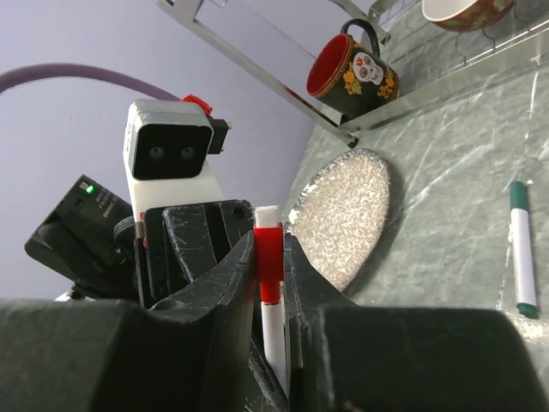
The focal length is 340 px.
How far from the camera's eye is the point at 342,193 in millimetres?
565

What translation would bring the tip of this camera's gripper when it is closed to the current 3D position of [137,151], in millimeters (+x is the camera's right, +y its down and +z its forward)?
(-71, -46, 29)

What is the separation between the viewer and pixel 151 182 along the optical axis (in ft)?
0.643

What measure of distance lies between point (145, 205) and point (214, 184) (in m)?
0.045

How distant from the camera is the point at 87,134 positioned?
63.4 cm

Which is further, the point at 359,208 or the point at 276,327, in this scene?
the point at 359,208

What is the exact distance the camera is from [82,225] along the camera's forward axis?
0.737 ft

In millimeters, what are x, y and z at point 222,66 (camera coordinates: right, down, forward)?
(-136, -320, 780)

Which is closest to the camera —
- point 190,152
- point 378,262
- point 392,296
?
point 190,152

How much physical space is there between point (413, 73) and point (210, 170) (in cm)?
47.8

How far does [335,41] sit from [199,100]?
401 mm

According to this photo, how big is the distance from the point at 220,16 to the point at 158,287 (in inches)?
31.09

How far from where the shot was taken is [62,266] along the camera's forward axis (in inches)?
9.62

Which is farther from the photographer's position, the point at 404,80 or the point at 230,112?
the point at 230,112

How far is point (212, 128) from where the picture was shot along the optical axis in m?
0.191

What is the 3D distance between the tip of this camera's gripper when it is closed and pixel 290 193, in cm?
62.9

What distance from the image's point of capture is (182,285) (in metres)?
0.179

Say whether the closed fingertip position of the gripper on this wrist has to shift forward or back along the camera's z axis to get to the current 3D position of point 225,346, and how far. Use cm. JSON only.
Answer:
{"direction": "back", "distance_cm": 8.0}

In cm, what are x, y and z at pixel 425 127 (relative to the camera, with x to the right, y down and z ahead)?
(20.4, -10.8, 47.3)

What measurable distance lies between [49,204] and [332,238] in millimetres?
500

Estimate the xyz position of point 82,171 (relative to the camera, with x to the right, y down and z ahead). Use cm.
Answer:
(-37.0, -6.1, 62.3)

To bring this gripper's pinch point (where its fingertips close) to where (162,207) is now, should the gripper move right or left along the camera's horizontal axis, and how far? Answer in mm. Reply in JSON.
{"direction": "left", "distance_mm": 59}

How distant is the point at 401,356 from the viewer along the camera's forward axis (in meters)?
0.031

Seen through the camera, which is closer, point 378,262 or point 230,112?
point 378,262

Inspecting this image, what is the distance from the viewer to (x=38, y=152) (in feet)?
1.949

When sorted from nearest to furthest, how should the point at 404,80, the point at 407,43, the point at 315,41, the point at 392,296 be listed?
the point at 392,296 < the point at 404,80 < the point at 407,43 < the point at 315,41

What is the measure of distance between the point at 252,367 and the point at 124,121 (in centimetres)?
64.6
